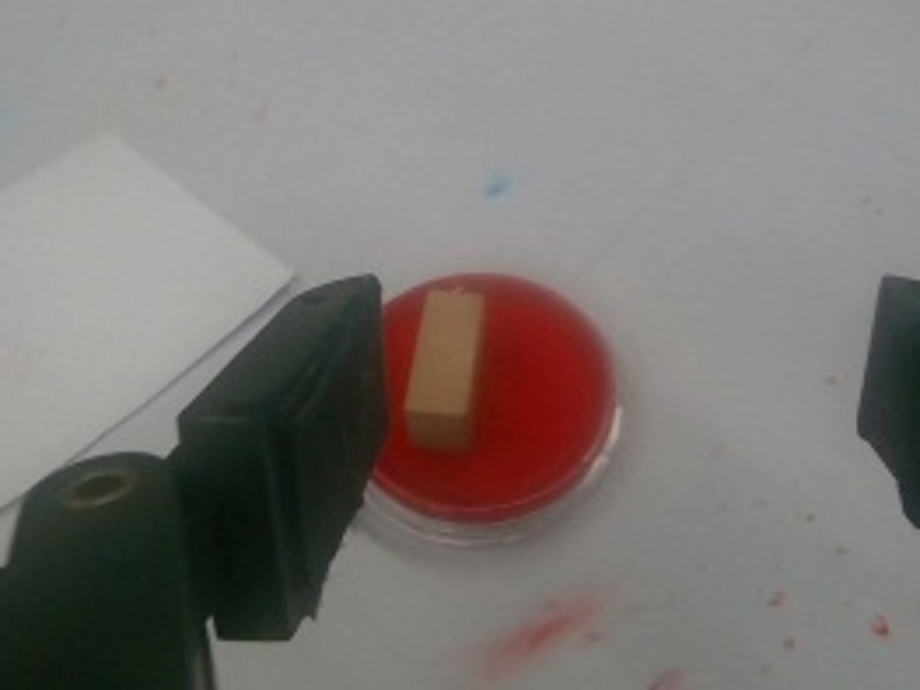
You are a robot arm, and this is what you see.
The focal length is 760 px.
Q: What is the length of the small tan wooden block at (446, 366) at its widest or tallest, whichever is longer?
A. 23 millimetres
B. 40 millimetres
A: B. 40 millimetres
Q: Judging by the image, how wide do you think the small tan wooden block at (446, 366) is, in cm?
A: 1.6 centimetres.
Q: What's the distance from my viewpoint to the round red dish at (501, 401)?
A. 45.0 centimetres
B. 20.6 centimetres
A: B. 20.6 centimetres
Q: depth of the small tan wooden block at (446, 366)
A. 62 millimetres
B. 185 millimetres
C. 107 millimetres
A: B. 185 millimetres
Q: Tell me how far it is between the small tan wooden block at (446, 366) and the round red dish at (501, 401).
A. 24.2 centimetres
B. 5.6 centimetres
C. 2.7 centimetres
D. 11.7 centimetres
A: C. 2.7 centimetres
